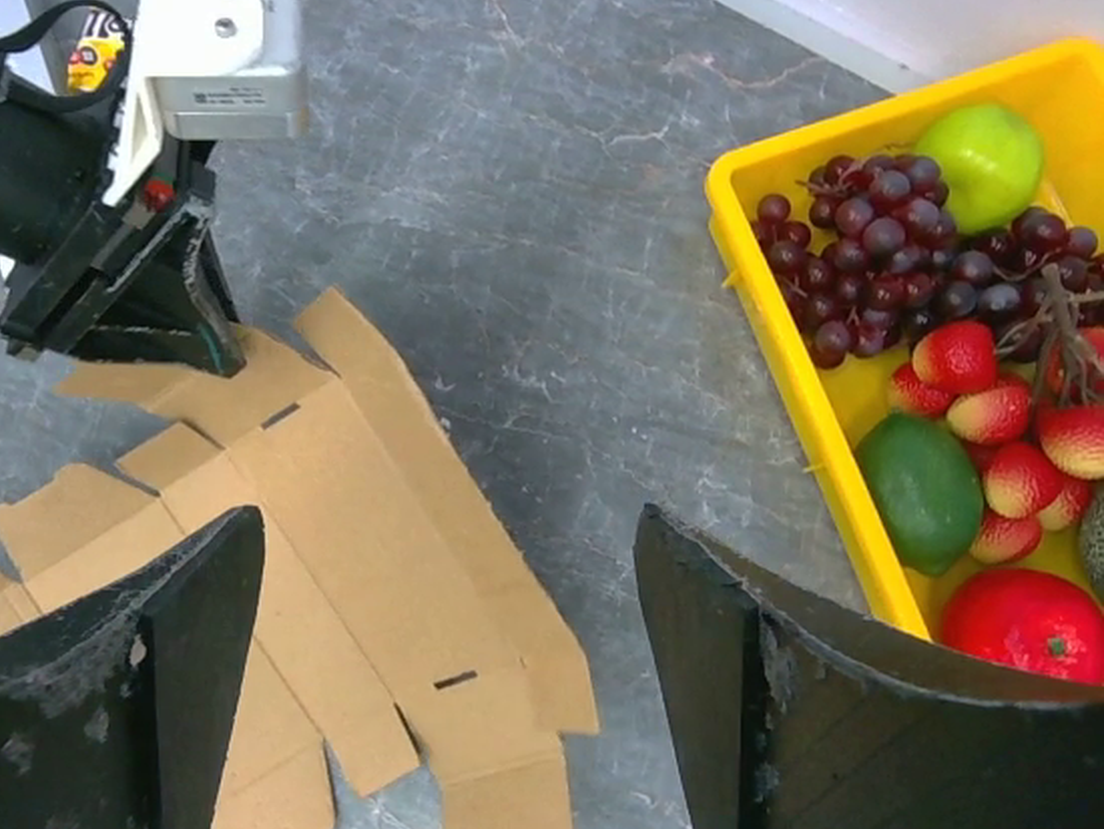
[INFO] required jaw opening for the green fruit near 924,480: 6 cm
[INFO] real distance the cardboard near 410,631 to the green fruit near 924,480: 29 cm
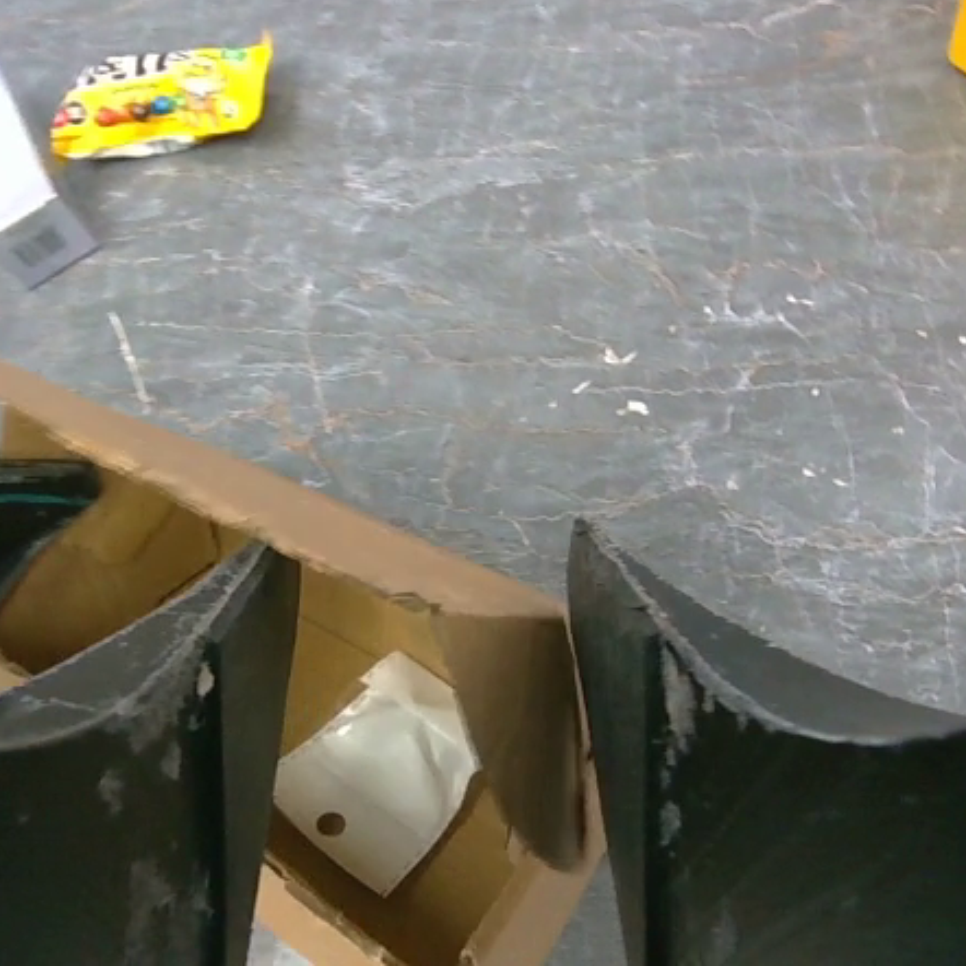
[INFO] required jaw opening for the yellow sweet packet near 149,103: 5 cm
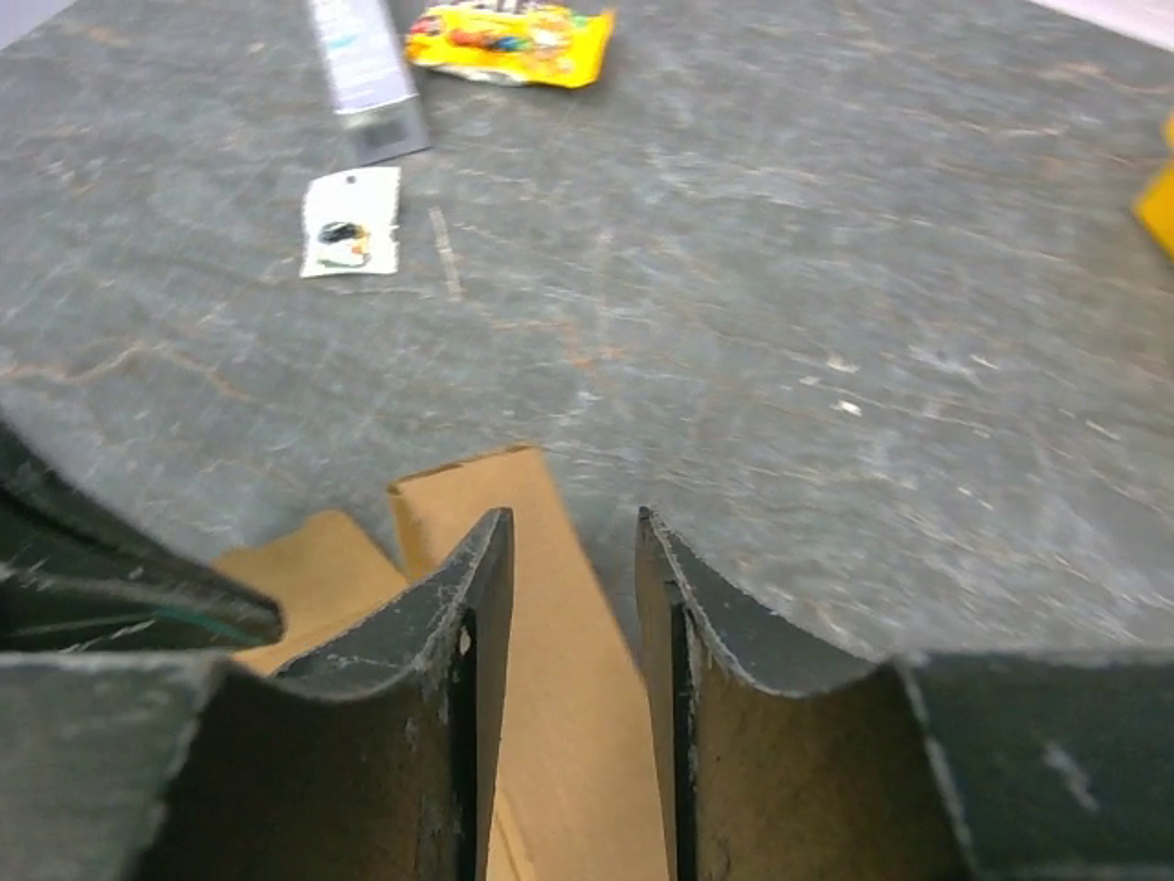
[INFO] required jaw opening for the small plastic bag near 353,206: 5 cm
